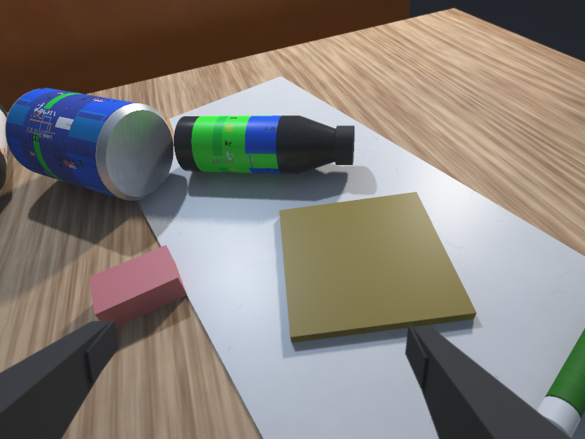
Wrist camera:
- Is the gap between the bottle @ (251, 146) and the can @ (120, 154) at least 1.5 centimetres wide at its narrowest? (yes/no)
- No.
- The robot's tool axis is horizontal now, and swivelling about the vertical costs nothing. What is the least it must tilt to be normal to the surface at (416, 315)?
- 89 degrees.
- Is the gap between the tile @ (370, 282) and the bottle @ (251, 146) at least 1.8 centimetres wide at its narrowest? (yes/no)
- Yes.
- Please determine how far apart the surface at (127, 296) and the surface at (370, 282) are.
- 14.1 centimetres.
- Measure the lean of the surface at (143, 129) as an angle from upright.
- 0 degrees.
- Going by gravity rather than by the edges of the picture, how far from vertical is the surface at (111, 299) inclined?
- 90 degrees.
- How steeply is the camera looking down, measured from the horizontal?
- 44 degrees.
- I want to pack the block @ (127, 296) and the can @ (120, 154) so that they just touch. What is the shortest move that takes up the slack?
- 6.5 centimetres.
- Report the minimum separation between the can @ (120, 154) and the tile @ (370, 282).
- 10.9 centimetres.
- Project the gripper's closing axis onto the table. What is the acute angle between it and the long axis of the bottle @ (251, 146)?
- 9 degrees.
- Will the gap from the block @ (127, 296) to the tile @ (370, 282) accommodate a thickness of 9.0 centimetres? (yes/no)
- No.
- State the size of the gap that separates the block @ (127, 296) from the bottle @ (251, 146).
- 8.4 centimetres.
